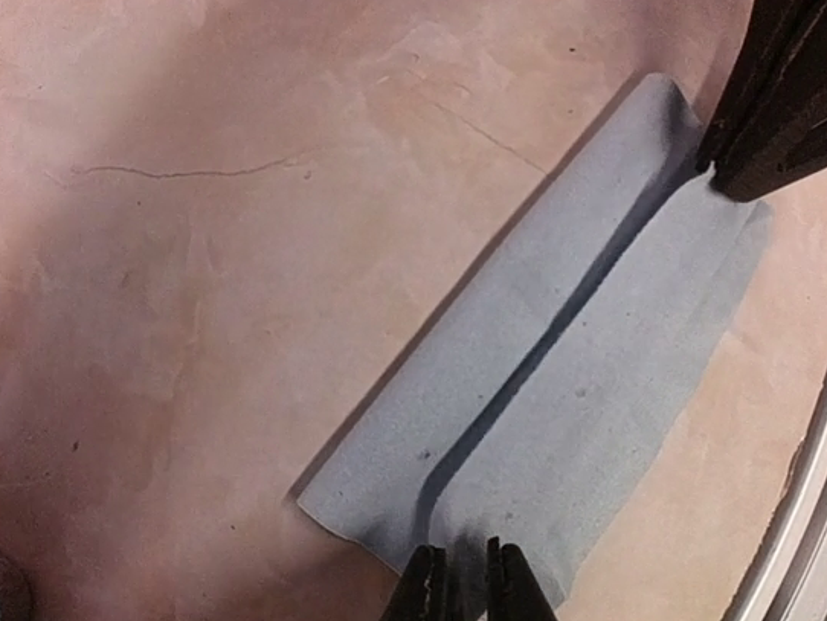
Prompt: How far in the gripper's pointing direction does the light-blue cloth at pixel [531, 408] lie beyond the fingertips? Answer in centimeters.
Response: Close to 3.1 centimeters.

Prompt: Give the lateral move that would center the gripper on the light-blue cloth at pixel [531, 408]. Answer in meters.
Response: I'd say 0.014 meters right.

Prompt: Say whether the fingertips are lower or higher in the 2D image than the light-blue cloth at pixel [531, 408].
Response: The fingertips are lower in the 2D image.

